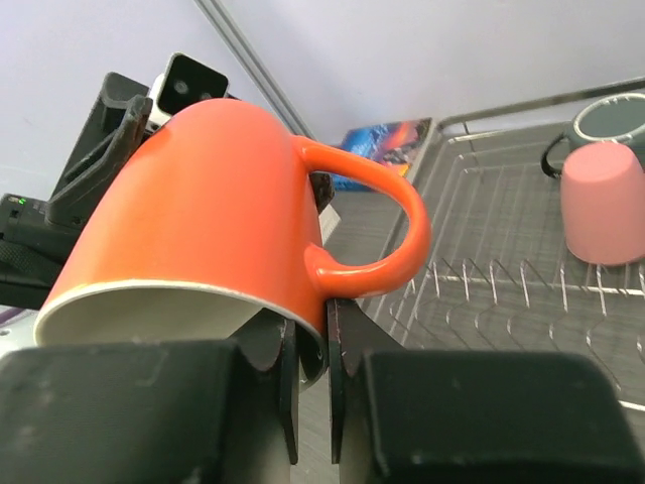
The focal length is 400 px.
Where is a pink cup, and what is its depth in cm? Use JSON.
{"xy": [603, 176], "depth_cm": 33.6}
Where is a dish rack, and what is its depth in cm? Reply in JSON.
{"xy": [500, 284], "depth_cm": 47.3}
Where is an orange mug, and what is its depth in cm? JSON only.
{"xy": [200, 239], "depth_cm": 9.9}
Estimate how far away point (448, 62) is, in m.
0.607
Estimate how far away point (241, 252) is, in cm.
10.1
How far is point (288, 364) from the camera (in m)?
0.080
